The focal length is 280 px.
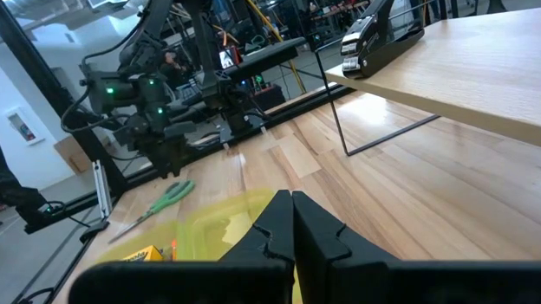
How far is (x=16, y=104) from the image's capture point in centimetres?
422.2

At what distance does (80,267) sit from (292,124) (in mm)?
542

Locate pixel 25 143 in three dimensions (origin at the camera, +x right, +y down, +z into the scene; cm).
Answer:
(-386.9, -13.7, 435.1)

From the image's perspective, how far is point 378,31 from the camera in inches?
12.48

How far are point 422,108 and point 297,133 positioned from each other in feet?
1.458

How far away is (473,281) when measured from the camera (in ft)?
0.117

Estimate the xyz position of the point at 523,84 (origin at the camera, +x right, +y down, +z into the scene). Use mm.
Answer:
(159, -43, 177)

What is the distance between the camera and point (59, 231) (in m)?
2.997

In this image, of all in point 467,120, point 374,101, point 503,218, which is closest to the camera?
point 467,120

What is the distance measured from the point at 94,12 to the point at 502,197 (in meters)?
5.635

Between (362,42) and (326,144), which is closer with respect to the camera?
(362,42)

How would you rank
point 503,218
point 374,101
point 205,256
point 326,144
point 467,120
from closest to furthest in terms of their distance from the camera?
1. point 467,120
2. point 503,218
3. point 205,256
4. point 326,144
5. point 374,101

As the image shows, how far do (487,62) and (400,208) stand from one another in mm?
181

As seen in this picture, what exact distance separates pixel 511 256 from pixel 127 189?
79.4cm

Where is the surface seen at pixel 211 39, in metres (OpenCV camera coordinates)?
(-0.146, -0.277, 0.689)

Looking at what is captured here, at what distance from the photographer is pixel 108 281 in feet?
0.115

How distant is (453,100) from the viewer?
0.634ft

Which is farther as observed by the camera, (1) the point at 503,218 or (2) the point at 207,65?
(2) the point at 207,65

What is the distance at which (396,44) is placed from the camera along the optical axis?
34.1 centimetres

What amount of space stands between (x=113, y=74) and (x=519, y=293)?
0.594 metres

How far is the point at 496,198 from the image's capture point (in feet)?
0.993

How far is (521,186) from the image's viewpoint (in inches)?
11.95
